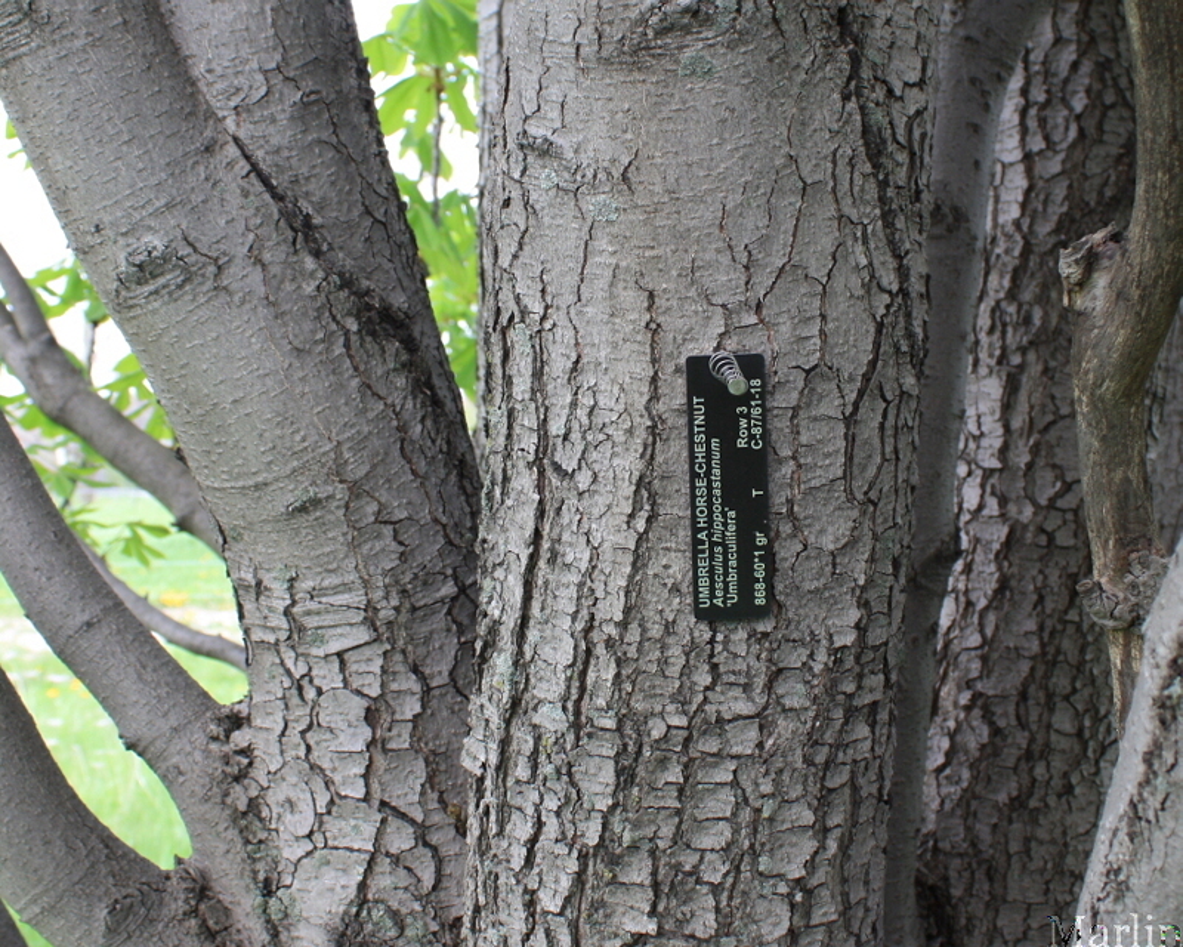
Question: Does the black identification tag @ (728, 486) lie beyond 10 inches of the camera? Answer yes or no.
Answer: Yes

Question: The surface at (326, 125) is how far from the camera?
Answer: 26.2 inches

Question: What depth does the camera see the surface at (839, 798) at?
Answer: 24.0 inches

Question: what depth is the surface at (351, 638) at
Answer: 25.7 inches

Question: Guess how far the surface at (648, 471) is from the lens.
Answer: 23.0 inches

